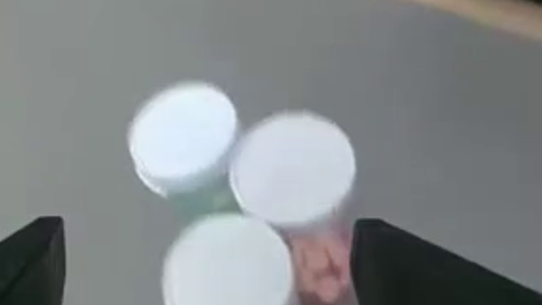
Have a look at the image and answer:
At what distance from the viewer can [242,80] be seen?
0.735 feet

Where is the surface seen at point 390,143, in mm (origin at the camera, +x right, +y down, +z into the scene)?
(36, -3, 203)

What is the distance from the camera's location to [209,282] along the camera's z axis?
0.403ft

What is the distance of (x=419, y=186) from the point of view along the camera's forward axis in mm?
195

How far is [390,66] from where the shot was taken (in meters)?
0.218

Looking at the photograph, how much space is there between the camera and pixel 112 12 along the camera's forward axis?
0.252m

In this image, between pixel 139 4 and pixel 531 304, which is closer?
pixel 531 304

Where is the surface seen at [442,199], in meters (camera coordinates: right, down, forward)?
(0.048, 0.013, 0.191)

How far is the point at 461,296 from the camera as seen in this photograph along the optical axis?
0.081 m

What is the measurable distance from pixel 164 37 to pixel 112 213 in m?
0.076

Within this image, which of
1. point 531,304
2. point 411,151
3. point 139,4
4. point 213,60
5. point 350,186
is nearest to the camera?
point 531,304

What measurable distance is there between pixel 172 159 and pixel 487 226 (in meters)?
0.094

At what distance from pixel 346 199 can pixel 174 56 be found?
0.126 meters

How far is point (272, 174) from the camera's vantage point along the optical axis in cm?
13.3

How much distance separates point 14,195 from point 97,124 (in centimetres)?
4.0

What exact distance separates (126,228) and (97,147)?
1.40 inches

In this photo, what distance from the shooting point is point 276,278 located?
121 mm

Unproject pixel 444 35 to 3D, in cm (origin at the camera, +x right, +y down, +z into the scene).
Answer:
(5.6, -3.9, 22.1)

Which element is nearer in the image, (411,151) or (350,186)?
(350,186)

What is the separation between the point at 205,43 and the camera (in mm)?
236

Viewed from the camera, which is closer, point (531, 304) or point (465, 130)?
point (531, 304)

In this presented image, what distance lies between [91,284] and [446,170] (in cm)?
11.3

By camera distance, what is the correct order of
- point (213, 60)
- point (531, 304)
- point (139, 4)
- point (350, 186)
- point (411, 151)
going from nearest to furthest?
1. point (531, 304)
2. point (350, 186)
3. point (411, 151)
4. point (213, 60)
5. point (139, 4)
